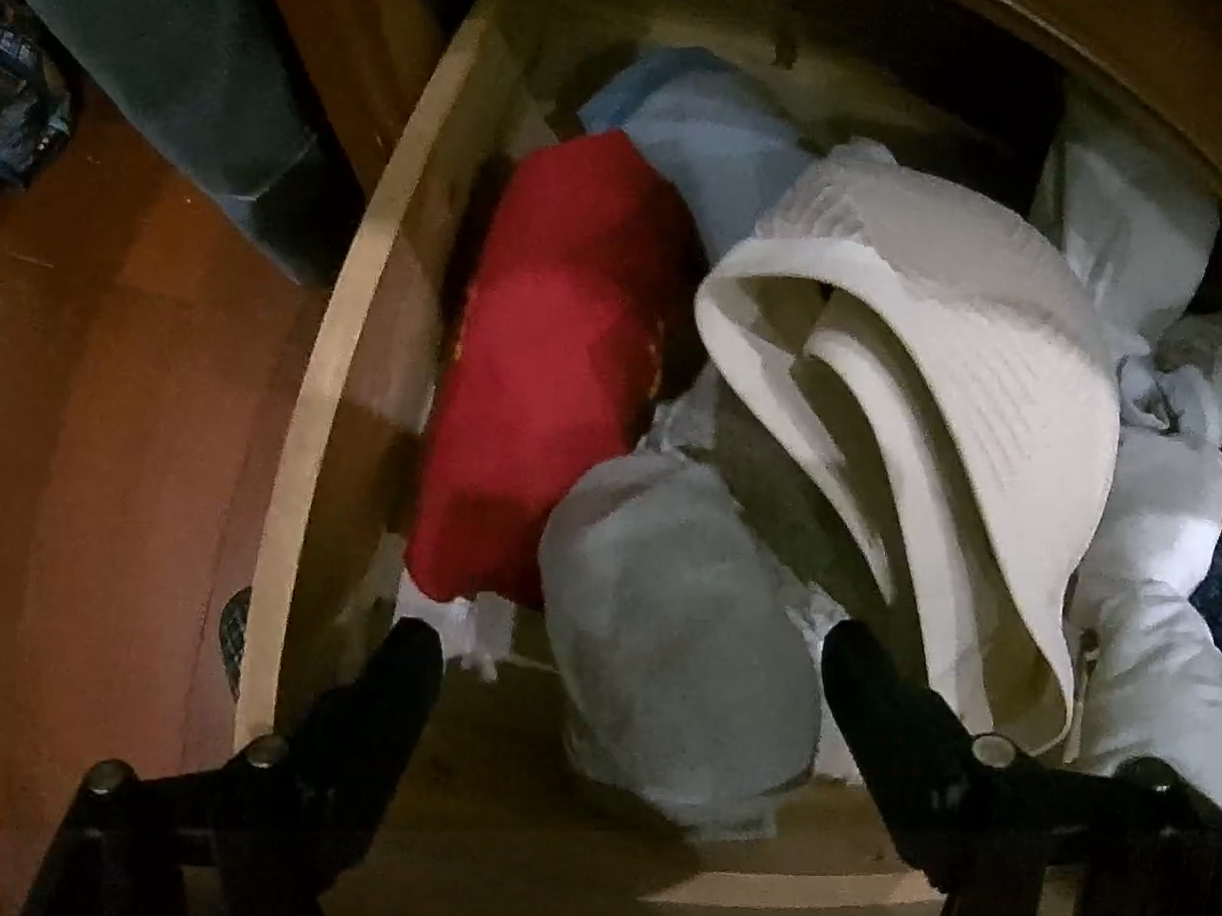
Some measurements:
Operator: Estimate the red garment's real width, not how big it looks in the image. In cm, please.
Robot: The estimated width of the red garment is 5.1 centimetres.
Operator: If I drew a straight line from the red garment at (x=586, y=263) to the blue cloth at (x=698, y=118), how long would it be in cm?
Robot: The estimated distance from the blue cloth at (x=698, y=118) to the red garment at (x=586, y=263) is 7.4 centimetres.
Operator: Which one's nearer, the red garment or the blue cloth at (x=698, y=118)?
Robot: Of the red garment and the blue cloth at (x=698, y=118), the one in front from the camera's view is the red garment.
